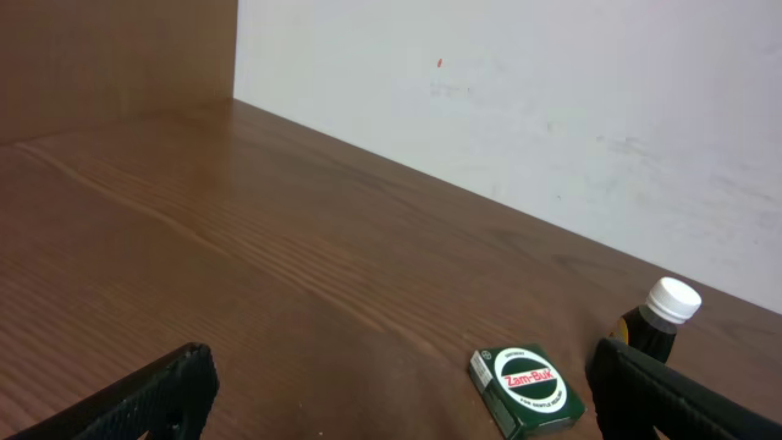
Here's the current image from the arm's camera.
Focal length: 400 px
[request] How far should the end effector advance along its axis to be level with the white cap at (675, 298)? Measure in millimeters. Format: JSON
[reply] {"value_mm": 158}
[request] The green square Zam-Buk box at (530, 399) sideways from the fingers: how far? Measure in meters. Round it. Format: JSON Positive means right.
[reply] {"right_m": 0.10}
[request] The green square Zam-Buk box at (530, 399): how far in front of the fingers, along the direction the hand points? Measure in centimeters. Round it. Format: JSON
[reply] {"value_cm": 13}
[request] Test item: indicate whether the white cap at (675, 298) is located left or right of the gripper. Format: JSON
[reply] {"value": "right"}
